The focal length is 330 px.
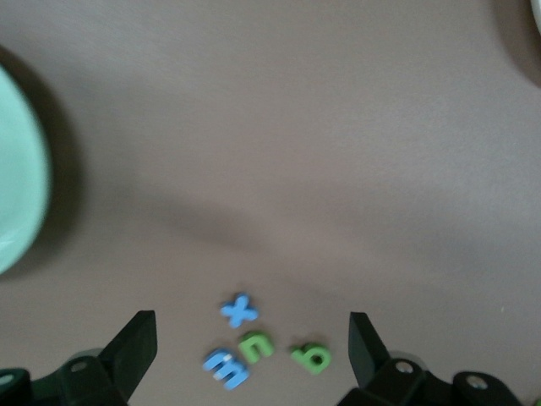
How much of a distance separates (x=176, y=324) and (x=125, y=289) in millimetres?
53

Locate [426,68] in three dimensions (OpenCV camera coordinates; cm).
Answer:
(11.1, -10.0, 23.6)

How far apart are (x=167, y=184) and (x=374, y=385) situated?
208 millimetres

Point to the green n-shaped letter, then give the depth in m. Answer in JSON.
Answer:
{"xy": [256, 345], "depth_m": 0.289}

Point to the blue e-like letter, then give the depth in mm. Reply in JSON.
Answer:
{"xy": [226, 367], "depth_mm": 288}

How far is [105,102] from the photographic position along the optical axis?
0.241 metres

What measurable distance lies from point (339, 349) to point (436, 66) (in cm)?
24.4

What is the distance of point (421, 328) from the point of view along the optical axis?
0.287 metres

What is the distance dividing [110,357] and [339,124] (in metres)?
0.204

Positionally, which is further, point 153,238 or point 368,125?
point 153,238

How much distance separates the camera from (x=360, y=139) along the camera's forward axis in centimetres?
24.8

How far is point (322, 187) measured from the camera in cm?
25.7

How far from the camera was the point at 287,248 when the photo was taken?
0.269 meters

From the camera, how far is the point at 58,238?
10.42 inches

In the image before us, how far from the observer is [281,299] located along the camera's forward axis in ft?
0.917

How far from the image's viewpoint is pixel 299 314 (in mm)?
283

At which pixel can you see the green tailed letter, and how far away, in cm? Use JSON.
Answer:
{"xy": [311, 357], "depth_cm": 29.1}

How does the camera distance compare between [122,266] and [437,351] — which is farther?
[437,351]

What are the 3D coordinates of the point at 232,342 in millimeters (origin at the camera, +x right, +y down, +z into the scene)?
(-37, 121, 290)

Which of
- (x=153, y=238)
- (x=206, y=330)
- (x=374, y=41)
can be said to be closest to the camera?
(x=374, y=41)
